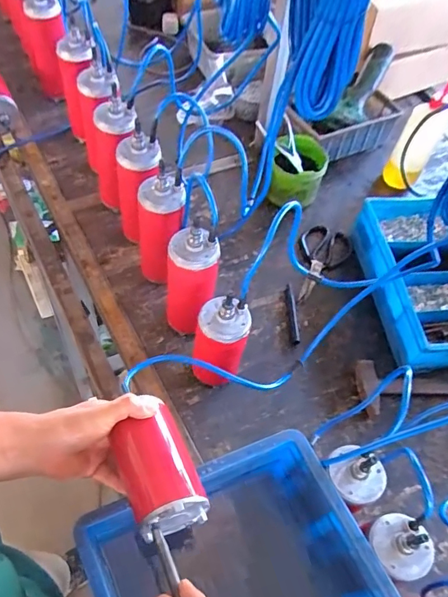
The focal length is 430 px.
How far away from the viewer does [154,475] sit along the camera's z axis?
427 millimetres

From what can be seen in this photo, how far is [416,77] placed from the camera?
4.189 feet

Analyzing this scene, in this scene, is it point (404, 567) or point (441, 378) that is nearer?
point (404, 567)

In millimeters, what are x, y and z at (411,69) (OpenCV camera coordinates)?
(426, -496, 1253)

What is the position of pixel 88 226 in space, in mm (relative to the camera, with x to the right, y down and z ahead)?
(-276, -127, 913)

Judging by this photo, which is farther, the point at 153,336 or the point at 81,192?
the point at 81,192

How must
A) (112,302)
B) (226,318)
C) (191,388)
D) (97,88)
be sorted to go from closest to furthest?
1. (226,318)
2. (191,388)
3. (112,302)
4. (97,88)

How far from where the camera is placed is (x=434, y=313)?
80.1 cm

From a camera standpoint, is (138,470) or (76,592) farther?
(76,592)

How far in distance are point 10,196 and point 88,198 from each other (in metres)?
0.17

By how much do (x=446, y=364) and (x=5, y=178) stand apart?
36.09 inches

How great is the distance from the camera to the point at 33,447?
0.39 meters

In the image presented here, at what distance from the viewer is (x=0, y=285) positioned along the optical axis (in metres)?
1.75

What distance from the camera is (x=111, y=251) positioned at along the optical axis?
87.0 centimetres

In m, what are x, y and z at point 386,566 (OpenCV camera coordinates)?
(0.180, 0.296, 0.434)

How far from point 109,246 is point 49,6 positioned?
502 millimetres

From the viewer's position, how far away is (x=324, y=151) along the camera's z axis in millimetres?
1046

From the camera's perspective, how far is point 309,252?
3.028ft

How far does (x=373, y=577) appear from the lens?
1.393ft

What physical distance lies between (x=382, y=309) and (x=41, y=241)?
649 mm

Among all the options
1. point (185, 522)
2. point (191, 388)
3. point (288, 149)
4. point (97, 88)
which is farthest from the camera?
point (288, 149)

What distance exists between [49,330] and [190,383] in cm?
109.7

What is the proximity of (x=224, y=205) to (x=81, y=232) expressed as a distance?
11.51 inches
